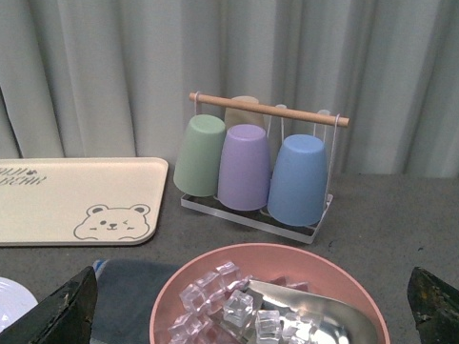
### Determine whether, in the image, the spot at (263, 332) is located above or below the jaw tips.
Below

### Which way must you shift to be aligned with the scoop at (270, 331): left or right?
Right

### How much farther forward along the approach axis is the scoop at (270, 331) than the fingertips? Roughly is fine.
15cm

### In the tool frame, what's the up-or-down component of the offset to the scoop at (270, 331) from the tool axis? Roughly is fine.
Down: 20cm

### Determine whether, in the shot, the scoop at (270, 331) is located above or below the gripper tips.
Below

